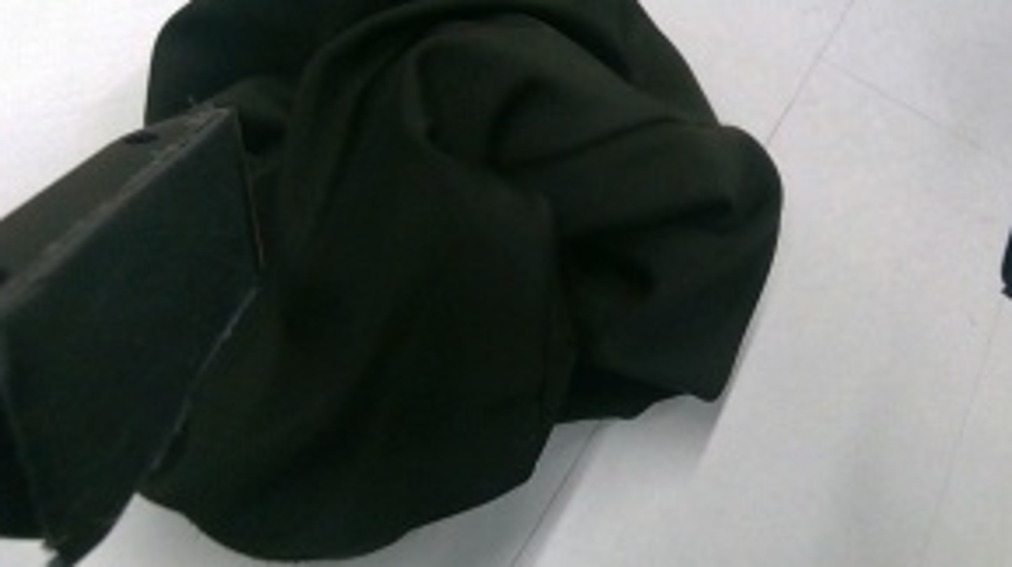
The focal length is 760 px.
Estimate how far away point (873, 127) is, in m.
0.280
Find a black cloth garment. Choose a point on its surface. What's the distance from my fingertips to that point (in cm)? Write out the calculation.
Where the fingertips would meet: at (618, 174), depth: about 10.8 cm
Black cloth garment: at (520, 204), depth: about 14.4 cm
Ahead = object depth - fingertip depth = 14.4 - 10.8 = 3.6 cm
Right of the fingertips: about -1.7 cm
Down from the fingertips: about 0.4 cm
Distance = sqrt(ahead^2 + right^2 + down^2) = sqrt(3.6^2 + (-1.7)^2 + 0.4^2) = 4.0 cm
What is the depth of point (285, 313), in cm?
15.4
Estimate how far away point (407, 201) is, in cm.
14.1
